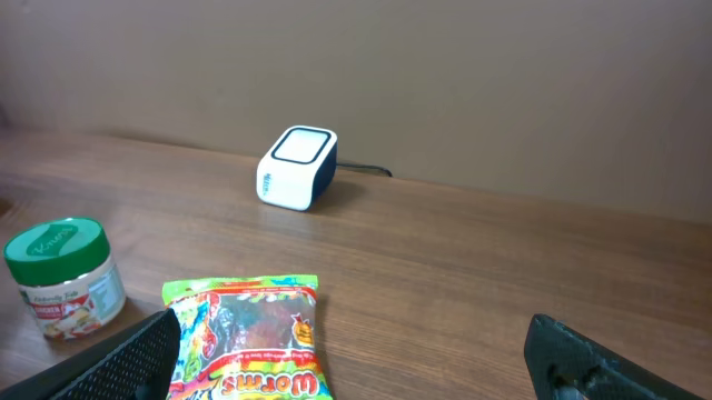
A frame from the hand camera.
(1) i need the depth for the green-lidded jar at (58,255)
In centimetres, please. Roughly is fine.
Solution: I'd say 27 centimetres.
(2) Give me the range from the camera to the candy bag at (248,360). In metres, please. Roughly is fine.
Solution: Around 0.25 metres.
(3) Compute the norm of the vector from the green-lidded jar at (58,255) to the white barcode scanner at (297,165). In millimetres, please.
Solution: ~289 millimetres
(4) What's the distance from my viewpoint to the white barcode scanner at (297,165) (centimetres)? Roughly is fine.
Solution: It's roughly 50 centimetres from the lens.
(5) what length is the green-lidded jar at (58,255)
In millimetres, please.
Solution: 98 millimetres, roughly.
